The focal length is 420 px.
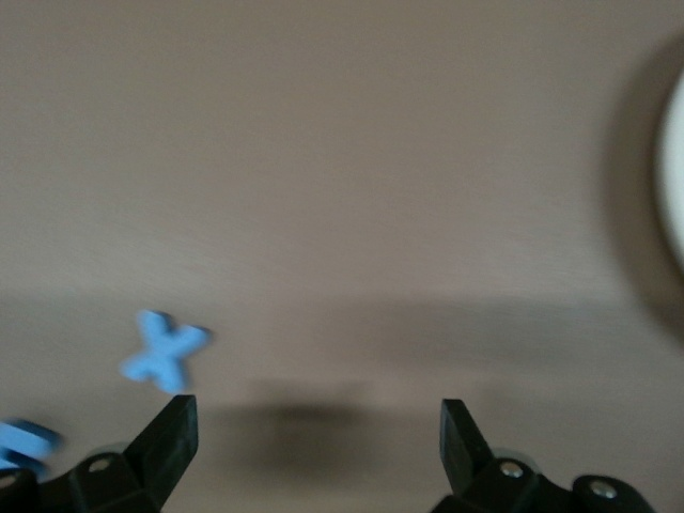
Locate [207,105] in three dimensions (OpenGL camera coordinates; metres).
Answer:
(-0.069, 0.079, -0.208)

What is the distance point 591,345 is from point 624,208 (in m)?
0.072

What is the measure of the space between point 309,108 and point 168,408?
0.499 ft

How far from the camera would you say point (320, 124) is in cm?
21.0

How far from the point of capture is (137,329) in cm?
19.5

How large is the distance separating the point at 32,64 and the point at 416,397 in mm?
251

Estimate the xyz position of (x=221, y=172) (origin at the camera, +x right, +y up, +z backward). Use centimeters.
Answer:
(-6.1, 4.4, -20.5)

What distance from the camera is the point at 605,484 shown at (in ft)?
0.313

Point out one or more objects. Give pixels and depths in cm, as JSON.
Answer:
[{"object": "blue X-shaped letter", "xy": [162, 351], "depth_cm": 19.3}]

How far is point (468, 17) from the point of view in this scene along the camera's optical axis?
0.220m

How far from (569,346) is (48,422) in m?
0.250

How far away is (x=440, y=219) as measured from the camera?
20.7cm

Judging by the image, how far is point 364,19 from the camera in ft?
0.711

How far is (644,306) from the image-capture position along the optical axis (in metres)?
0.207

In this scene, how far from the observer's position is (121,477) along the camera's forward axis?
99 mm
